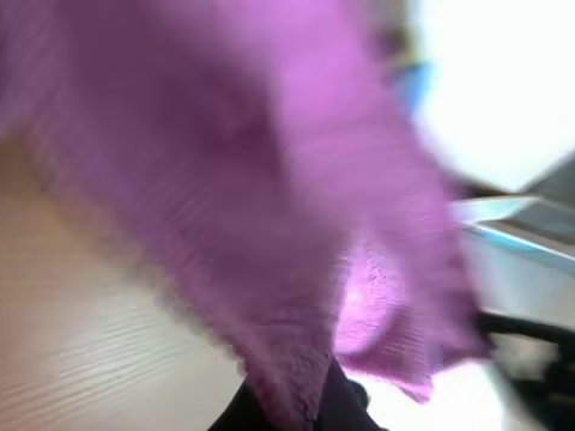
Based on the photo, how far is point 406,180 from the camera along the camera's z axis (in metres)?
0.238

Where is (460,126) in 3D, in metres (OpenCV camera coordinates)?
(0.401, -0.207, 0.892)

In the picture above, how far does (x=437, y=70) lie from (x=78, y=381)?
0.718 m

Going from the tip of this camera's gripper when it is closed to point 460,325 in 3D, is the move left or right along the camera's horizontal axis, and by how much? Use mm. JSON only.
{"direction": "right", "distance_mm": 103}

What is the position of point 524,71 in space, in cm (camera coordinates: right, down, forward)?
(38.1, -23.2, 61.6)

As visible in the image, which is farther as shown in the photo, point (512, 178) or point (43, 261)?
point (512, 178)

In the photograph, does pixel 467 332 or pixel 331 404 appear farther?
pixel 467 332

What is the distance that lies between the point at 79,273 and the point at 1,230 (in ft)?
0.140

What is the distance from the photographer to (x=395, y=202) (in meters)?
0.237

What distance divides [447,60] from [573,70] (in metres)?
0.184

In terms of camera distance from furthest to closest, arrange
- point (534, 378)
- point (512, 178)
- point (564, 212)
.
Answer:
point (564, 212)
point (512, 178)
point (534, 378)

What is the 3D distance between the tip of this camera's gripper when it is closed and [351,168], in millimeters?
155

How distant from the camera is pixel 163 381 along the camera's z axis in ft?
0.891

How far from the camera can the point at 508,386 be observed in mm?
220

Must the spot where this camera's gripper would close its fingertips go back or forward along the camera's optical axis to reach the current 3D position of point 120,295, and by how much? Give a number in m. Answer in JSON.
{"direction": "forward", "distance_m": 0.101}

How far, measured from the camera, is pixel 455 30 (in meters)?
0.574

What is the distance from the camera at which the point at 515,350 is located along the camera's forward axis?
0.228 metres

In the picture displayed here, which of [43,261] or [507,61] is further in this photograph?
[507,61]

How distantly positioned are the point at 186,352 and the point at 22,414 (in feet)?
0.431

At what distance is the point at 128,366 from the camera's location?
0.226 m

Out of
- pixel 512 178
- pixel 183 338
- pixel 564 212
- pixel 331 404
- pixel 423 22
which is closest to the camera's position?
pixel 331 404

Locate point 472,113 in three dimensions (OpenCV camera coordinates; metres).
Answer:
(0.392, -0.216, 0.813)

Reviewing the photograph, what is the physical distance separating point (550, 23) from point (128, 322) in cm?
60.5

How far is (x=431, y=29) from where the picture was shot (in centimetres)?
58.9

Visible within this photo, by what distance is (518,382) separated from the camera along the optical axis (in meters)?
0.220

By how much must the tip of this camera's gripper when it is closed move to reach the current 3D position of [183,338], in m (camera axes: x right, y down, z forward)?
(-0.074, 0.054, 0.182)

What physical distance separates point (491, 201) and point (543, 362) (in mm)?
1225
